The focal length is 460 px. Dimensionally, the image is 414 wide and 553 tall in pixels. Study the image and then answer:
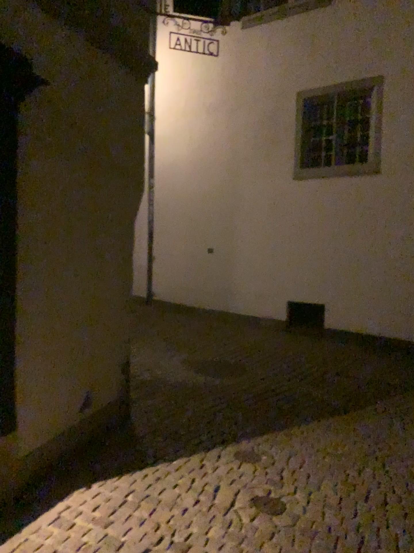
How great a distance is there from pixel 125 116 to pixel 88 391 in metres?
2.06

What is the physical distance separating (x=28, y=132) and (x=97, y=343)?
5.07 ft

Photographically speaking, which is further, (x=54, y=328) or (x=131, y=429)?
(x=131, y=429)

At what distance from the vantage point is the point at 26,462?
2717 millimetres

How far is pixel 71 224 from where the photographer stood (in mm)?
3033

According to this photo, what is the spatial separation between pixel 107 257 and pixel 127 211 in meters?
0.41

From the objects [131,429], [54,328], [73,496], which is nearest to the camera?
[73,496]

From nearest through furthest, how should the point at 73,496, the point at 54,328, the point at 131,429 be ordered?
the point at 73,496 → the point at 54,328 → the point at 131,429

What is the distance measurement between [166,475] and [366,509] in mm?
1214

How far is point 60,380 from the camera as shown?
299cm

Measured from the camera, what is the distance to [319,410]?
4.18 m

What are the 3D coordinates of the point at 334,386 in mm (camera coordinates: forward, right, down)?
(4777, 1317, 1193)

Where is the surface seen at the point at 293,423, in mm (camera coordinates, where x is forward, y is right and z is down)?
(3867, 725, 1270)

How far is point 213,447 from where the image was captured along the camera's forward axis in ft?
11.0

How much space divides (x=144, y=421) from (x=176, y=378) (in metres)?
1.06

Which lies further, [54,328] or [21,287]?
[54,328]

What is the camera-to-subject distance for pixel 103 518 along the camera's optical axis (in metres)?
2.45

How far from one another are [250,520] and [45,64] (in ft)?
9.18

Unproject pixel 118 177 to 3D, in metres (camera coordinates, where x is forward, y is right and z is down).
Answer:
(3.56, -0.67, -0.71)

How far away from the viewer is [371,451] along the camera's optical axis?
11.2 feet

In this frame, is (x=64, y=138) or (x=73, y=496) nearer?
(x=73, y=496)

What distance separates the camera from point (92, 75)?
3168 mm

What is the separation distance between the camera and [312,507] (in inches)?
106
